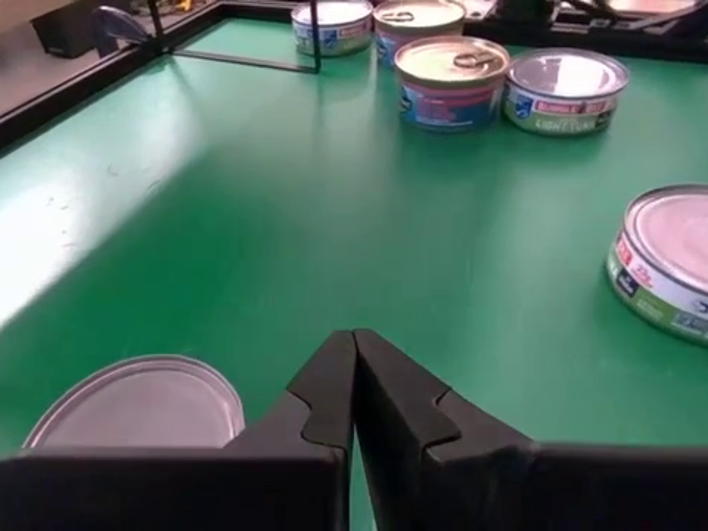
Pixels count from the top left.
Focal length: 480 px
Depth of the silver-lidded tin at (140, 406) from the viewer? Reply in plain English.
Along the camera's viewing axis, the silver-lidded tin at (140, 406) is 175 mm out.

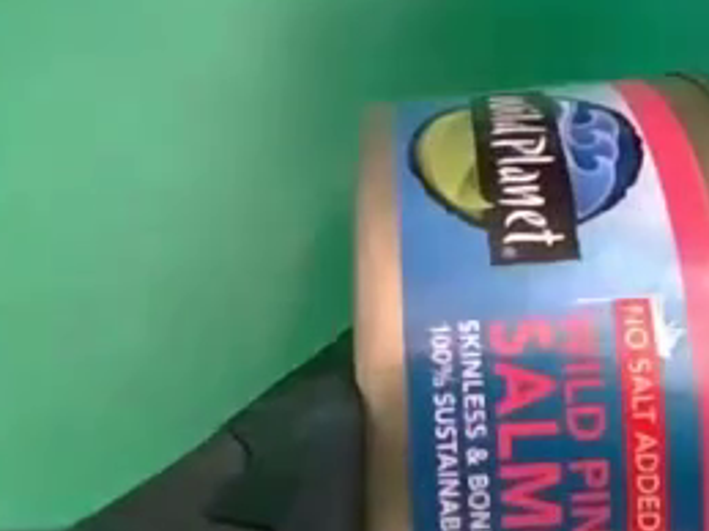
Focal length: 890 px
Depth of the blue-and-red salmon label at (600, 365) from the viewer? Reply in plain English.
Along the camera's viewing axis, the blue-and-red salmon label at (600, 365) is 79 mm out.

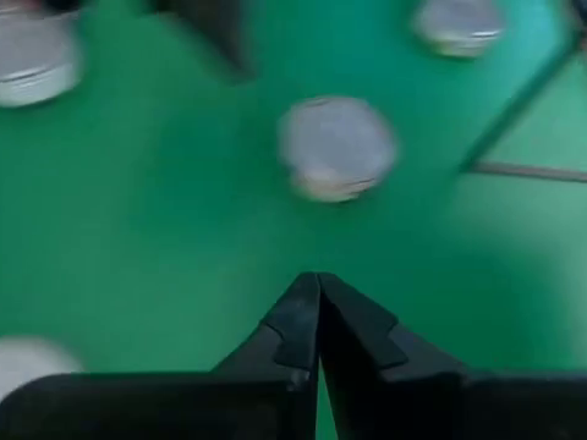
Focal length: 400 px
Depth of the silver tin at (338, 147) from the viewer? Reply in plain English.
Along the camera's viewing axis, the silver tin at (338, 147) is 311 mm out.

